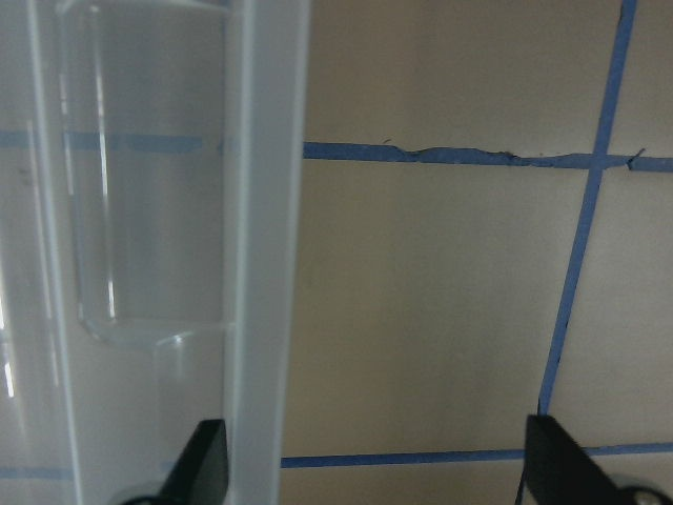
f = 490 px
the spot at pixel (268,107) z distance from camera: 11.3 inches
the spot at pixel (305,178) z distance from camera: 11.9 inches
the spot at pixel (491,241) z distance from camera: 13.0 inches
